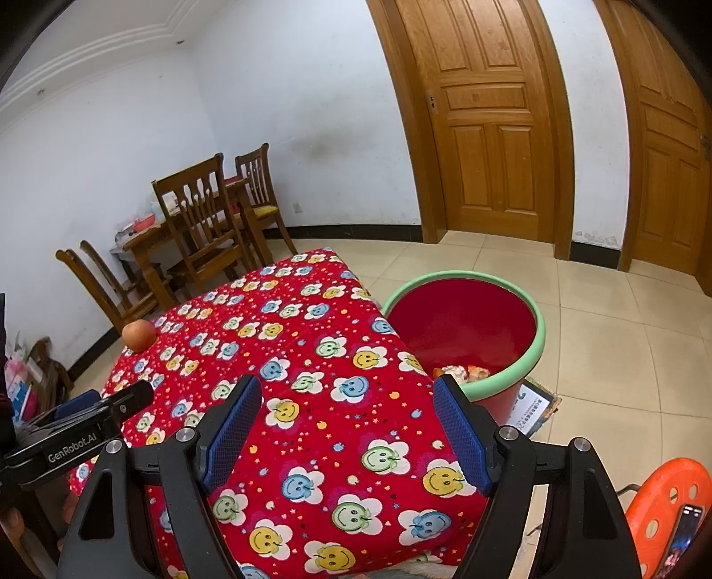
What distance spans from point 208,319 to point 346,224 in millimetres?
1750

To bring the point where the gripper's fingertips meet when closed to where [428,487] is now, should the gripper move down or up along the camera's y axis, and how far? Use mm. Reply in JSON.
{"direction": "down", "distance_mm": 98}

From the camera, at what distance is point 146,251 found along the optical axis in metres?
1.060

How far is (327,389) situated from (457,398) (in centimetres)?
19.8

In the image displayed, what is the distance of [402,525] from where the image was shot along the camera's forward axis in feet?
0.480

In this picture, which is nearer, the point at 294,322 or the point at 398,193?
the point at 294,322

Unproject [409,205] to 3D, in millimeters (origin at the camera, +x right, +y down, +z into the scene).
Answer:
(393, -650, 1702)

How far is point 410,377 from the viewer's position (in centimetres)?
25.8

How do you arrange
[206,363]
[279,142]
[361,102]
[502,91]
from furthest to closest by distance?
[279,142] → [361,102] → [502,91] → [206,363]

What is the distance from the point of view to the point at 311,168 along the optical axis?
193.4cm

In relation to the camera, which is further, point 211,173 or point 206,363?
point 211,173

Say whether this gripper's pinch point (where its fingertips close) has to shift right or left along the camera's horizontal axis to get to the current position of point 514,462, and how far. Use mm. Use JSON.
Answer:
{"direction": "right", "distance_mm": 47}

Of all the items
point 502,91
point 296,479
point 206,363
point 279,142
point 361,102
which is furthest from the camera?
point 279,142

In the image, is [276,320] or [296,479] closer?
[296,479]

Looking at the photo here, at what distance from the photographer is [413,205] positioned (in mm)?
1686

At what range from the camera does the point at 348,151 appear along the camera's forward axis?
1682 millimetres

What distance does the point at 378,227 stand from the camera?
1.928 metres

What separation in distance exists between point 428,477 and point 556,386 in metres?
0.842

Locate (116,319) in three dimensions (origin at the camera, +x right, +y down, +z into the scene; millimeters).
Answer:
(-1232, 77, 1067)

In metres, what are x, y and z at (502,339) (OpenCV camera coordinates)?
(0.269, 0.060, 0.429)

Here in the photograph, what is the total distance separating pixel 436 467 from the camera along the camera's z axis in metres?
0.177

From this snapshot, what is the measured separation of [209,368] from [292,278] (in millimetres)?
240

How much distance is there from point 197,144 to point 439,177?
7.686 ft

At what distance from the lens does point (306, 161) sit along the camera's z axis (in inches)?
75.38

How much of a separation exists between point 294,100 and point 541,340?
7.052 ft

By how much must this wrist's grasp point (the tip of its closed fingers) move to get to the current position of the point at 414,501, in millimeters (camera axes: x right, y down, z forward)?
(46, 106, 30)

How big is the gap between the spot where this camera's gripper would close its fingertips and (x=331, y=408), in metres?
0.142
